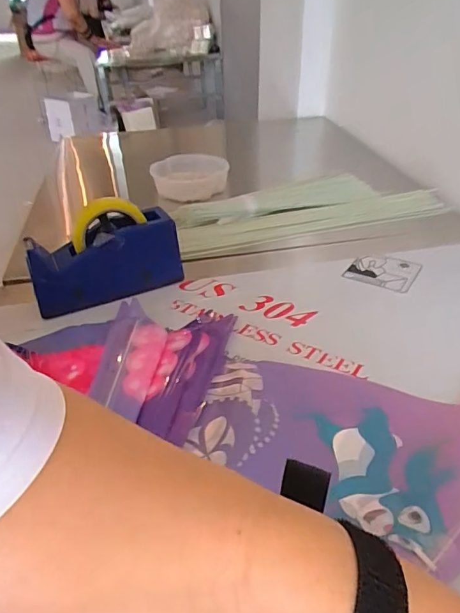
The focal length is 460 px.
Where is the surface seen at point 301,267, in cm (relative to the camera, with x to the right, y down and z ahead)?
(10.9, -6.0, 71.0)

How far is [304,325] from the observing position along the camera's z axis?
58.4cm

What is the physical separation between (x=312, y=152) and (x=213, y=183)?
60.7cm

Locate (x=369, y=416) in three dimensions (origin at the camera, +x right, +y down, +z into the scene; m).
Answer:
(0.140, 0.109, 0.464)

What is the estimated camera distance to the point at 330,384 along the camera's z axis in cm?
50.0

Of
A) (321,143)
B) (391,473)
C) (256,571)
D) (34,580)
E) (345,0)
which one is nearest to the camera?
(34,580)

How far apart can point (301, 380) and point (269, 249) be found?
0.998ft

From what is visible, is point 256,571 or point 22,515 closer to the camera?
point 22,515

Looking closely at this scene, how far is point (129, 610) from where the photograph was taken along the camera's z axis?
144mm

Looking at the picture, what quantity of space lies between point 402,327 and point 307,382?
5.99 inches

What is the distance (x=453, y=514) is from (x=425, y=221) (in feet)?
1.90

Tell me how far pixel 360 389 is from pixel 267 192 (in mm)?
529

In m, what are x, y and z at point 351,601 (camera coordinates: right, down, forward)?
(0.040, 0.098, 0.154)

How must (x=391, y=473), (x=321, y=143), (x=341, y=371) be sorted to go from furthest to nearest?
(x=321, y=143) → (x=341, y=371) → (x=391, y=473)

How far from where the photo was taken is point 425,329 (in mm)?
557

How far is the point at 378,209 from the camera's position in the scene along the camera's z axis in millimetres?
839

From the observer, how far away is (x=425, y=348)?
534mm

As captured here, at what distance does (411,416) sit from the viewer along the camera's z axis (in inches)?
18.06

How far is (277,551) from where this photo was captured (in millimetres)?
158

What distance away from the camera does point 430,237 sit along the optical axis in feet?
2.49

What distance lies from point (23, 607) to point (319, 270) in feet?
2.01

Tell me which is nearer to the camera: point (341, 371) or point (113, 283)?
point (341, 371)

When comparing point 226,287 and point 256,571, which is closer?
point 256,571
